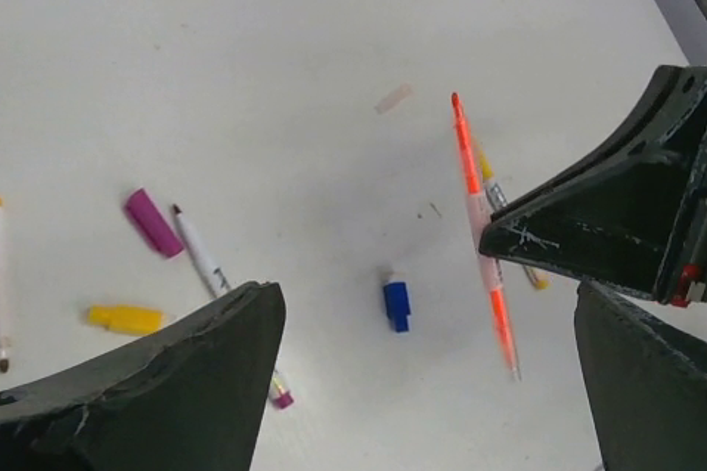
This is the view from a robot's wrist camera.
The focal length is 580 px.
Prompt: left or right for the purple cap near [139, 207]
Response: left

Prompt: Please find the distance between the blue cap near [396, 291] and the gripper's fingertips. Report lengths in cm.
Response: 24.3 cm

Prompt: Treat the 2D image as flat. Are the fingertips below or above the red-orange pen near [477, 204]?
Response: below

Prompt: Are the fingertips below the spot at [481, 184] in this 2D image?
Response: yes

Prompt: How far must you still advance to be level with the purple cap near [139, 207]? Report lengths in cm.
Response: 13.1 cm

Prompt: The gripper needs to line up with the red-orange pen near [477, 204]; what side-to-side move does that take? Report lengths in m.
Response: right: 0.023 m

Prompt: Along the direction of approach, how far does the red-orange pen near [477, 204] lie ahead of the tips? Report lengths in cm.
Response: 9.8 cm

